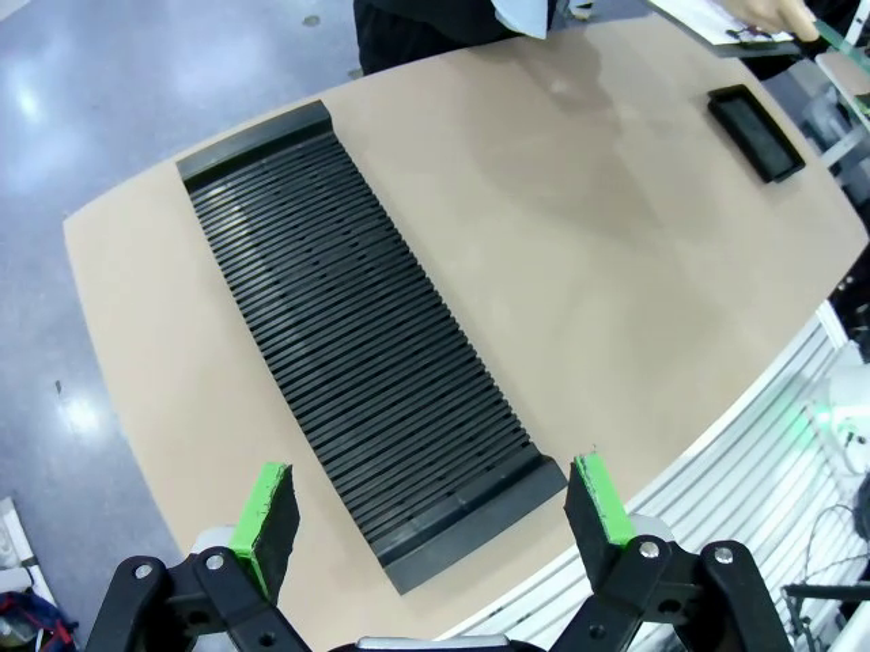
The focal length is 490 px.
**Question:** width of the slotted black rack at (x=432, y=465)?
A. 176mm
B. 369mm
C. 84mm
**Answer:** A.

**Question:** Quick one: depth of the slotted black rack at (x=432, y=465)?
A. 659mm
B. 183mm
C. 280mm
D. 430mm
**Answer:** D.

